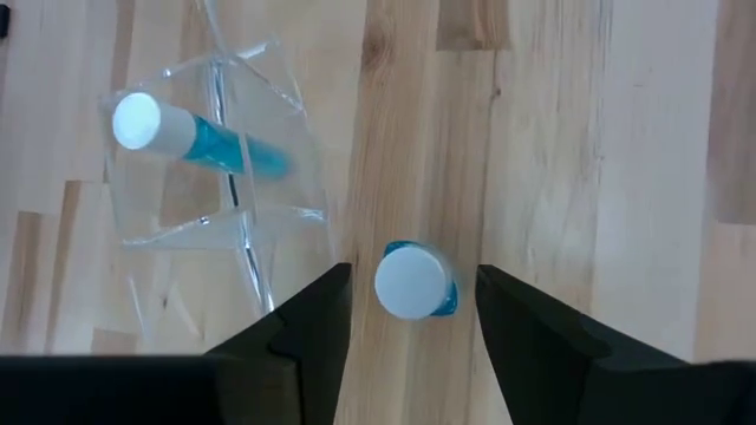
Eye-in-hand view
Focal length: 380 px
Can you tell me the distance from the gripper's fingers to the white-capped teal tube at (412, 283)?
6 mm.
